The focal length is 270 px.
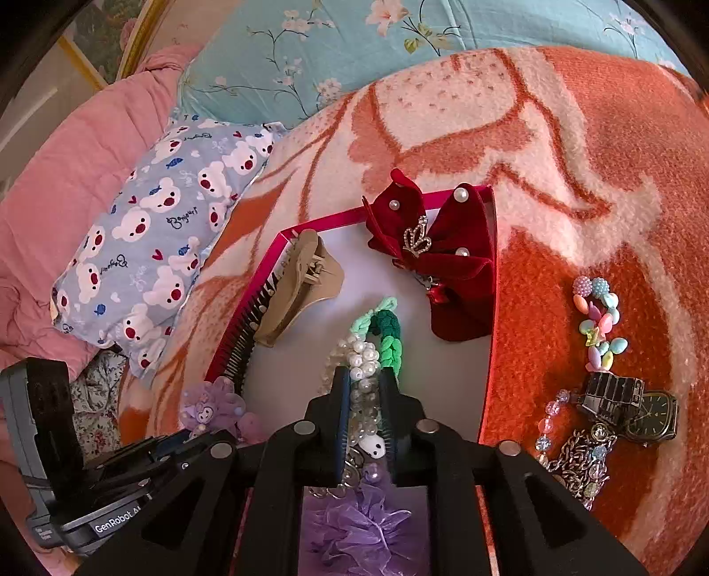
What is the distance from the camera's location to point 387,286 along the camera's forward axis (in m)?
0.192

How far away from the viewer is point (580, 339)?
0.115 meters

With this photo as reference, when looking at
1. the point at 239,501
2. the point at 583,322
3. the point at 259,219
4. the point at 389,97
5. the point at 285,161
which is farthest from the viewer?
the point at 285,161

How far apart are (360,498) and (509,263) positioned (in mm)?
158

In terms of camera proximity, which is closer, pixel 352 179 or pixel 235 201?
pixel 352 179

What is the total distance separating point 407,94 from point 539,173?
0.715 feet

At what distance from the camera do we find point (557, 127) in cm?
17.6

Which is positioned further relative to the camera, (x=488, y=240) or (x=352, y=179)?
(x=352, y=179)

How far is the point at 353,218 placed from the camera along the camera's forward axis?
8.90 inches

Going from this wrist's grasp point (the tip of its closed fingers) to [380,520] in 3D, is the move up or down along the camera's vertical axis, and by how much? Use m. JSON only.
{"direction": "down", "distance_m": 0.054}

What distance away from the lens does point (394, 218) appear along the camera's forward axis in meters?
0.184

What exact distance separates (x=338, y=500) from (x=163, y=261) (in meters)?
0.417

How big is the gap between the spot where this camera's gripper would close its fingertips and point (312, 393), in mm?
60

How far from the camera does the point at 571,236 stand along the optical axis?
14.5 centimetres

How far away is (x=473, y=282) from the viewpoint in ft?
0.408

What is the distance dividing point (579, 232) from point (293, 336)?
233 millimetres

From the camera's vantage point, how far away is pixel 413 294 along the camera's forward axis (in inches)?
6.94

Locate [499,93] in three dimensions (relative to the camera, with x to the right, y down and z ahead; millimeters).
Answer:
(161, -244, 214)

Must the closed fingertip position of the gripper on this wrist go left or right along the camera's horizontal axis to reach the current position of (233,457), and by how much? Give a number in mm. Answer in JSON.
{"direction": "left", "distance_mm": 37}

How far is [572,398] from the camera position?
103 millimetres

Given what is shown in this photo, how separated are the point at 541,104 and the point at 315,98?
1.188ft

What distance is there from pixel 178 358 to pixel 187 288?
139mm

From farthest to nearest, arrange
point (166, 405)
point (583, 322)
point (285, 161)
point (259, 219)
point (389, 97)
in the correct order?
point (285, 161) → point (259, 219) → point (389, 97) → point (166, 405) → point (583, 322)

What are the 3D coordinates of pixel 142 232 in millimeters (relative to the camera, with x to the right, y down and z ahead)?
(-346, -114, 322)

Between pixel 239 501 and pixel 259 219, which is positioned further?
pixel 259 219

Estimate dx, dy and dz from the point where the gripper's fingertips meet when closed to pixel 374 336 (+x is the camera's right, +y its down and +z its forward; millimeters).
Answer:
(8, -18, 33)

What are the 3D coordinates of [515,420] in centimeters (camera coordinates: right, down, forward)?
(7.8, 5.8, 11.3)
